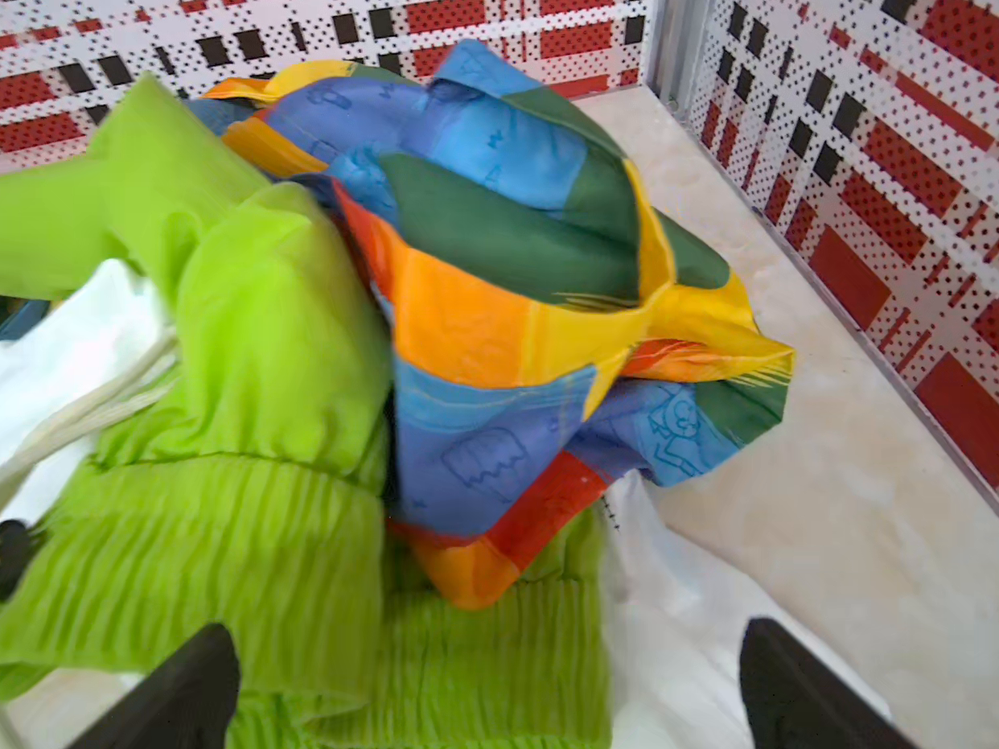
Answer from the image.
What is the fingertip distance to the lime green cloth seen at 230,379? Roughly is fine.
4in

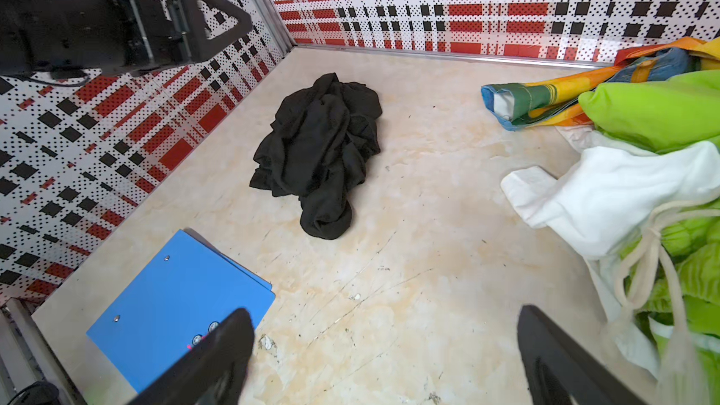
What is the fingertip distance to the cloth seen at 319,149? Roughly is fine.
14in

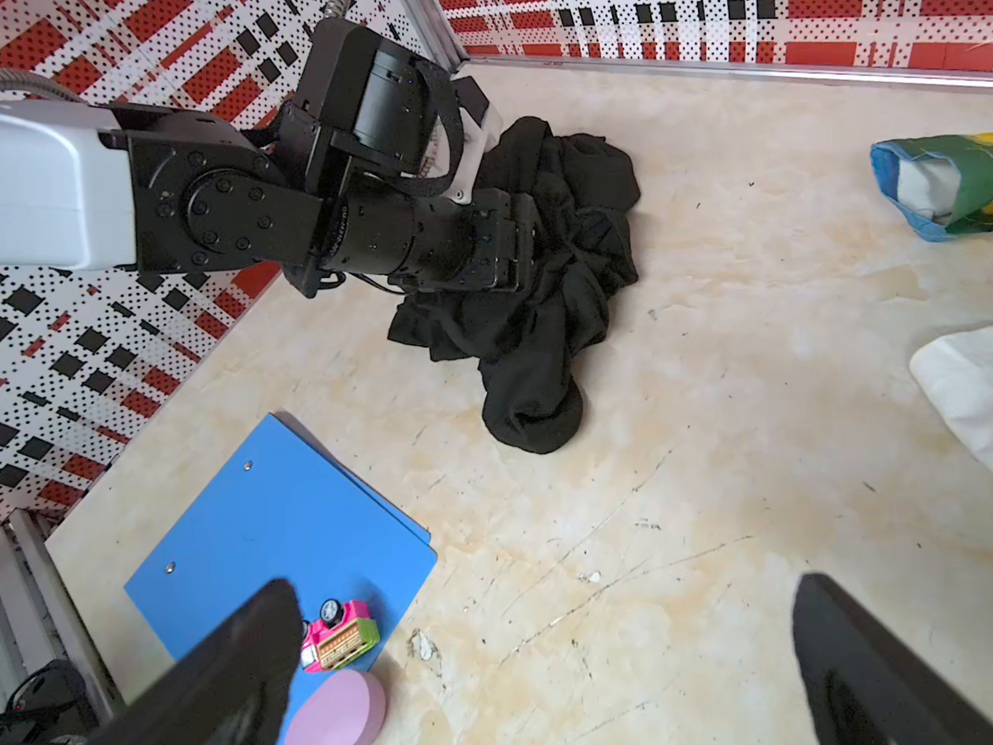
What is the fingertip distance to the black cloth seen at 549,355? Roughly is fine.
11in

